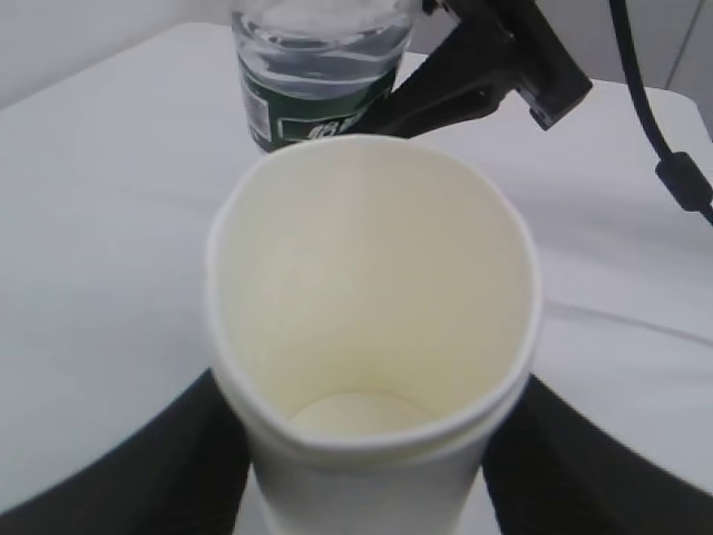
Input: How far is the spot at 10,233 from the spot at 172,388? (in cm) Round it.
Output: 17
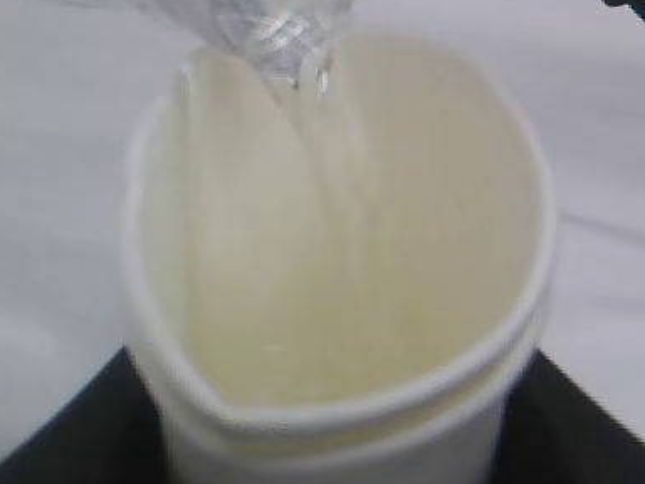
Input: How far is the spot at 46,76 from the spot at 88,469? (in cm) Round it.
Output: 28
